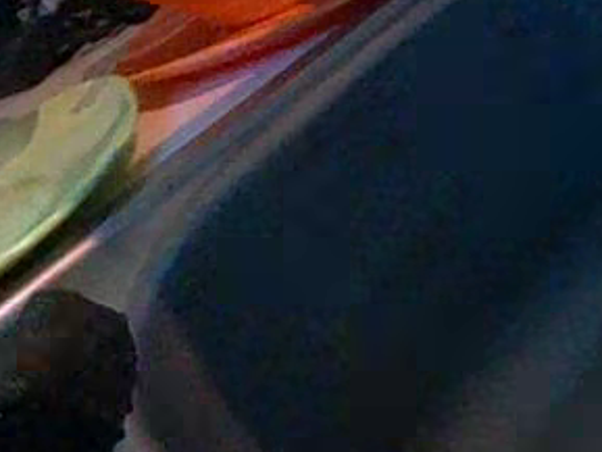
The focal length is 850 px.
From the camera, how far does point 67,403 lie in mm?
78

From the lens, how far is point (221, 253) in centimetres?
29.0

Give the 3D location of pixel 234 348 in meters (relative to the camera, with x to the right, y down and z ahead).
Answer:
(-0.022, 0.042, 0.284)

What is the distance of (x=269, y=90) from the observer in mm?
347

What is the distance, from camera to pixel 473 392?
1.200 feet

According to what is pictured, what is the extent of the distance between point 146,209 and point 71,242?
0.029m

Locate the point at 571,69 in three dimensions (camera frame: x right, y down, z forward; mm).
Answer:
(127, -73, 383)

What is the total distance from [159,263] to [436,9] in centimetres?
17.0

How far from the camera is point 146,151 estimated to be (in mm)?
363

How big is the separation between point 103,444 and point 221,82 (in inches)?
12.88

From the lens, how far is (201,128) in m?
0.360

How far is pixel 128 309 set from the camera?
251 mm

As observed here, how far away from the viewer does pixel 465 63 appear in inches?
14.24

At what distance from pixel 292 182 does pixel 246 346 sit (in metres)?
0.067

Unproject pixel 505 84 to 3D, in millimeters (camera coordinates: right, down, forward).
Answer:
(92, -63, 371)

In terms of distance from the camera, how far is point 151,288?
0.861 ft
